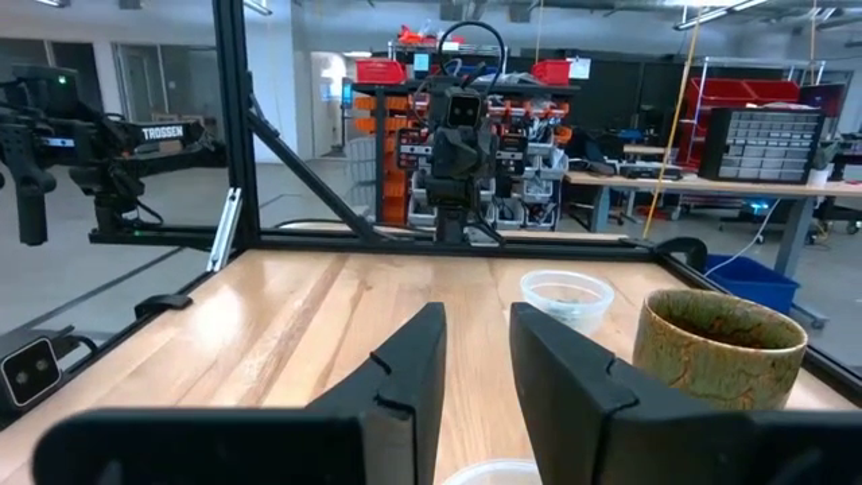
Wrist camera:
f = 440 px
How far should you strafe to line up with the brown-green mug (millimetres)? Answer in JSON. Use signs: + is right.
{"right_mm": 168}
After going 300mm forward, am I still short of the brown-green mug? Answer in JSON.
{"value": false}
